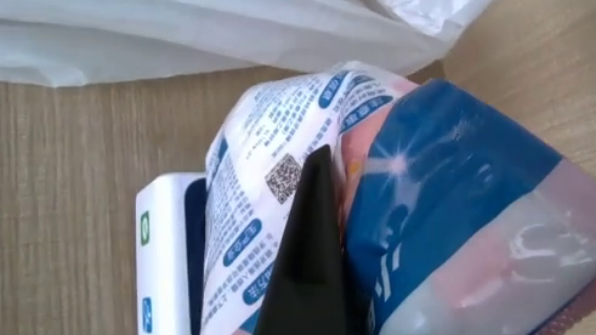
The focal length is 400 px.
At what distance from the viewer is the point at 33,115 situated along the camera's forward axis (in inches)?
8.91

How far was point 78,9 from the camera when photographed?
0.593 feet

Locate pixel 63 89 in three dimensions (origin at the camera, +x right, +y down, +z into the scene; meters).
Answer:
(-0.138, -0.046, 0.238)

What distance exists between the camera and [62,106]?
235 mm

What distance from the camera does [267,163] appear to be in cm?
13.3

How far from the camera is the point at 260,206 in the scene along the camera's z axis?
127mm

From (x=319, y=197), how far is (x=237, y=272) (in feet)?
0.160

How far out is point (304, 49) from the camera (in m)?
0.230

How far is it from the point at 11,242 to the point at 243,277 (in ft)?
0.508

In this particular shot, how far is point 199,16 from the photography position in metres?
0.195

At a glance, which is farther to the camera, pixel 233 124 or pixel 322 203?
pixel 233 124

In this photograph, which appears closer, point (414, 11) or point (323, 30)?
point (323, 30)

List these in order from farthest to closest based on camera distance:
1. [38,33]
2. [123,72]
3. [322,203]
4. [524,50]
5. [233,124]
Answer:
[524,50]
[123,72]
[38,33]
[233,124]
[322,203]

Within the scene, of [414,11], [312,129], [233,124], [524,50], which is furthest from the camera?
[524,50]

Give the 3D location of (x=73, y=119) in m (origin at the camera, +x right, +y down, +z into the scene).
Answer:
(-0.131, -0.028, 0.236)

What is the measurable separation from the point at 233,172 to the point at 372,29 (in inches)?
5.30

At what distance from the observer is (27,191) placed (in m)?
0.214

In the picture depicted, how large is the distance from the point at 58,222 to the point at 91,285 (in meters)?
0.039

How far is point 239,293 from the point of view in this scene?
11.8cm

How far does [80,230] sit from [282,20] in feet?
0.519

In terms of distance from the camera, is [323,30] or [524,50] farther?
[524,50]

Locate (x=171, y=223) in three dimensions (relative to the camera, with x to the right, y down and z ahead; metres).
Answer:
(-0.062, 0.028, 0.195)

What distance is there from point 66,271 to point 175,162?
0.287ft
